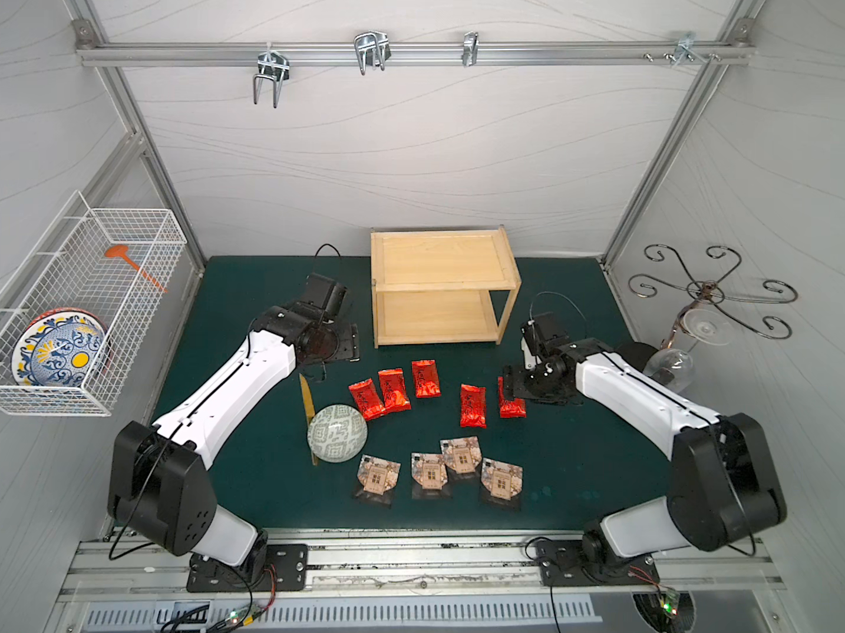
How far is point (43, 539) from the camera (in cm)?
69.5
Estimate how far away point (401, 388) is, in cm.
96.2
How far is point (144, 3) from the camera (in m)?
0.79
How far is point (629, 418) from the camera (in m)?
0.55
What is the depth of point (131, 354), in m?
0.65
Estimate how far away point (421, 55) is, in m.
0.81
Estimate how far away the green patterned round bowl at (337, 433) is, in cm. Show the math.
Edge pixels: (337, 403), (337, 463)
Actual size: about 11.8 cm
Size in the image = 463 - 403 = 60 px
Focal length: about 430 px
Depth = focal length * actual size / size in the image = 430 * 11.8 / 60 = 84.6 cm
